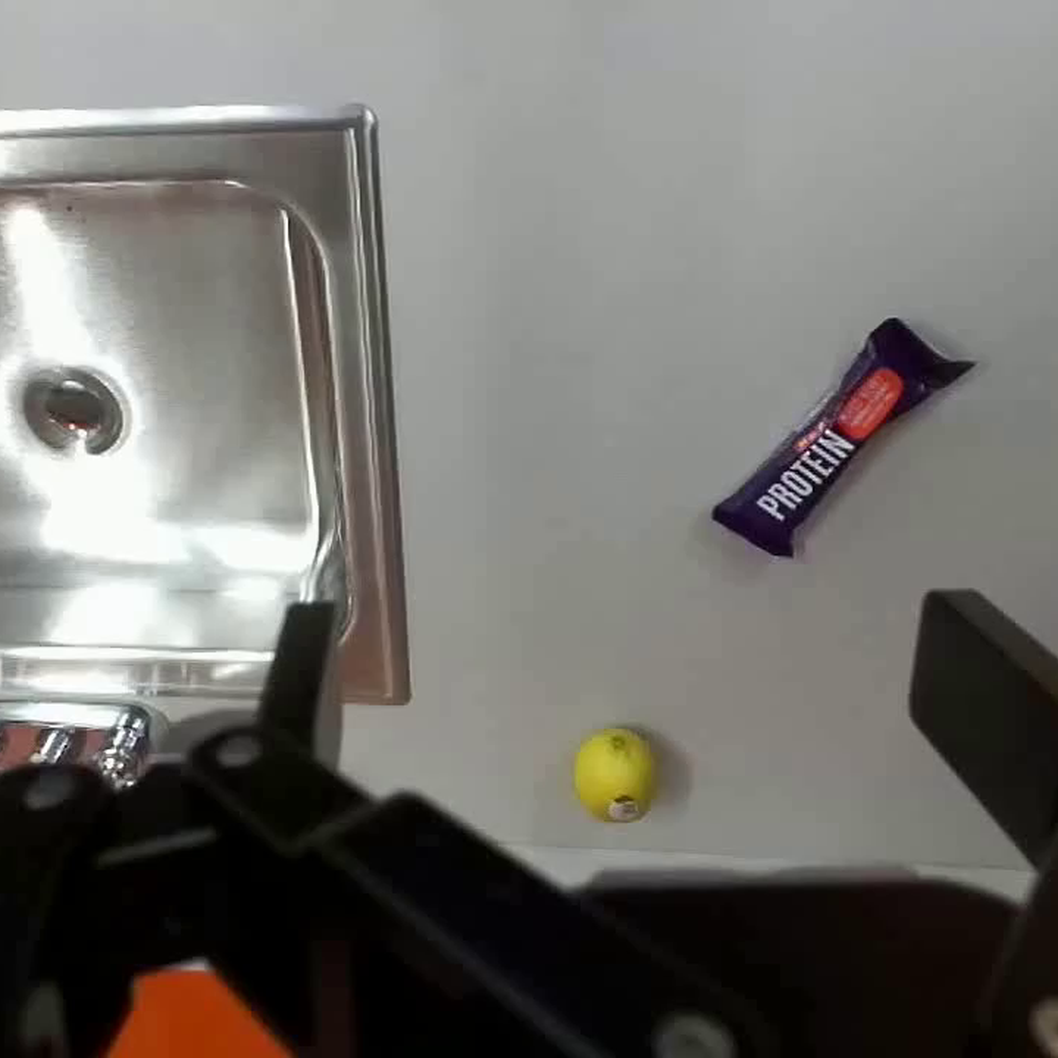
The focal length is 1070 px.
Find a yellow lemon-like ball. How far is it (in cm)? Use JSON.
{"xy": [617, 773], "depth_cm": 67.0}
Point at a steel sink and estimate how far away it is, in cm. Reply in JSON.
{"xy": [372, 440], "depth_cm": 59.7}
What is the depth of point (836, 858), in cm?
72.6
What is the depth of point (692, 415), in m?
0.569
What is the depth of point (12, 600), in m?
0.758
